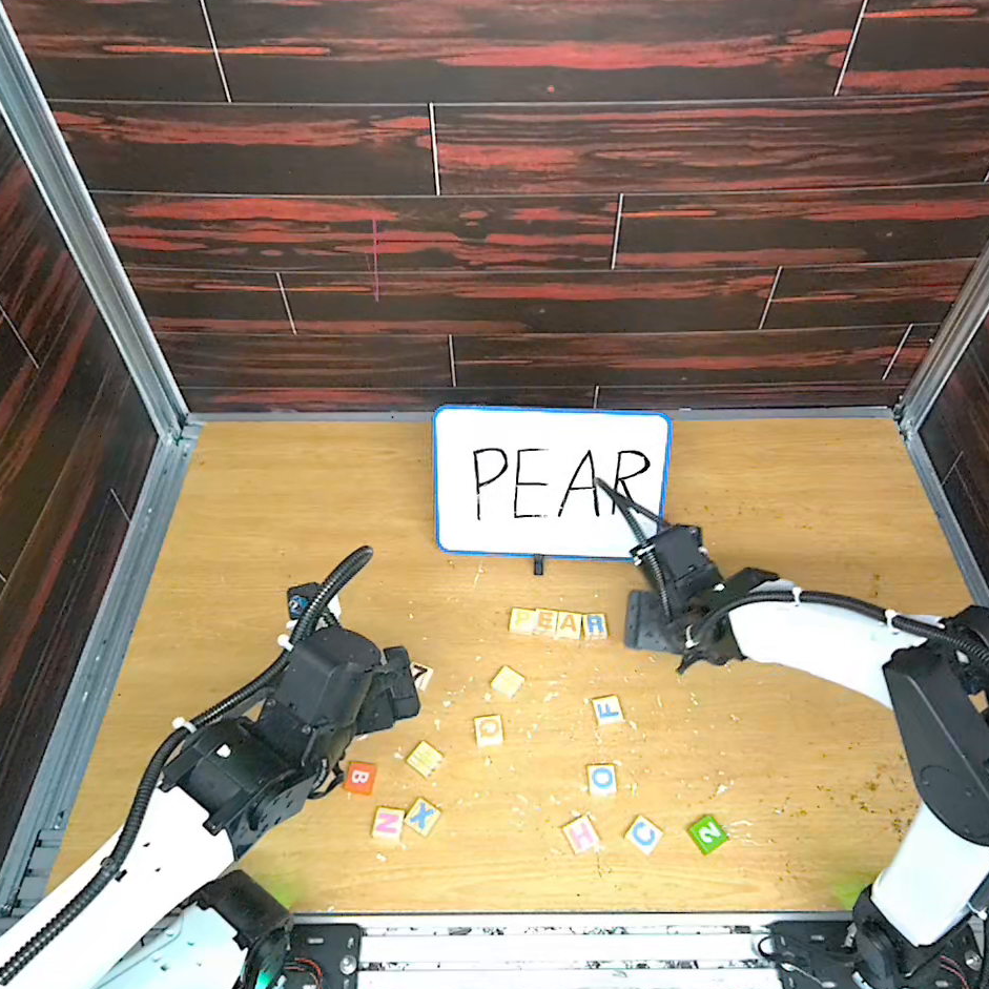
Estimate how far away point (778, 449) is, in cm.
117.4
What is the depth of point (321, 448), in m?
1.185
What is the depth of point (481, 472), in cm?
98.7
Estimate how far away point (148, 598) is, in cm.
102.0
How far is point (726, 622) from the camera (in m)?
0.673
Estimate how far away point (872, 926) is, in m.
0.663
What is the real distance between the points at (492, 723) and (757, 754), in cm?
30.6
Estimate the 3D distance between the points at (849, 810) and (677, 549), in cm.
37.2
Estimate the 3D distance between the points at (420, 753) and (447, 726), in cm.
4.9
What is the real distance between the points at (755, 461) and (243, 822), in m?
0.883
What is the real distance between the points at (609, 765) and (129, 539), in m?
0.757
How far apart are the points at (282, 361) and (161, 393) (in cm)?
20.2
